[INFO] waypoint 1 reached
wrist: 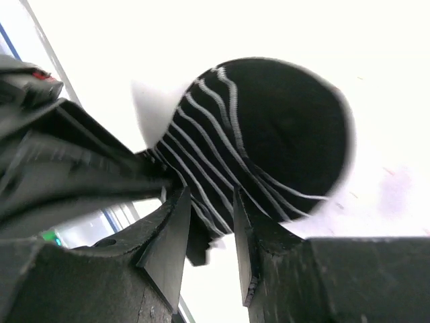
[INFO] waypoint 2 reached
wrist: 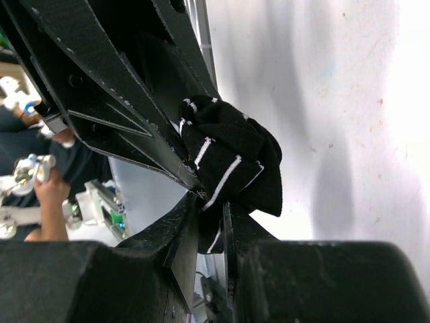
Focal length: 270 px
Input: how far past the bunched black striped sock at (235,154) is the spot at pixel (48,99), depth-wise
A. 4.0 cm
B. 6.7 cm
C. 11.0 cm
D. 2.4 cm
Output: D
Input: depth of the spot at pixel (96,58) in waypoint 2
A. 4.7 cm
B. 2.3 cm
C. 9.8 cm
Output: C
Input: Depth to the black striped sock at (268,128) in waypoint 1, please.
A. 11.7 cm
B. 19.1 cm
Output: A
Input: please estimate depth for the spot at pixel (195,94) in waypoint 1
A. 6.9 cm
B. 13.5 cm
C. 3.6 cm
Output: B
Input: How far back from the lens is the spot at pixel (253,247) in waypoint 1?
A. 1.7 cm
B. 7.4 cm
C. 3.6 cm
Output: B
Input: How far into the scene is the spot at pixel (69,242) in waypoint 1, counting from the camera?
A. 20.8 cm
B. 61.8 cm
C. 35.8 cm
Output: B
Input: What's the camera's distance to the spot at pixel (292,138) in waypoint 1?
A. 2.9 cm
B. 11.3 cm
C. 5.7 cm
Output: B
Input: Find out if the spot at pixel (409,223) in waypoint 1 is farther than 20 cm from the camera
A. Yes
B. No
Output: B
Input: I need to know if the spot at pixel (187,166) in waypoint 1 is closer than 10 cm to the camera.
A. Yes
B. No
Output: B
